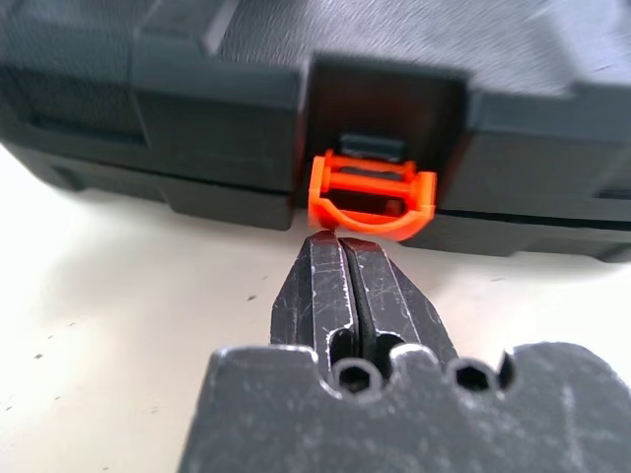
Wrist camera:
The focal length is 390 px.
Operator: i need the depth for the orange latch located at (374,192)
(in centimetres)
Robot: 9.0 cm
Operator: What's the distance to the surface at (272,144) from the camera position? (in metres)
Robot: 0.088 m
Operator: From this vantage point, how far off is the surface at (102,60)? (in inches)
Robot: 3.2 in
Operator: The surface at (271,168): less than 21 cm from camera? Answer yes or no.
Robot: yes
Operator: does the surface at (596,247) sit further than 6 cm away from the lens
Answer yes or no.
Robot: yes
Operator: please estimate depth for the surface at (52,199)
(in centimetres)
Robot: 13.2 cm
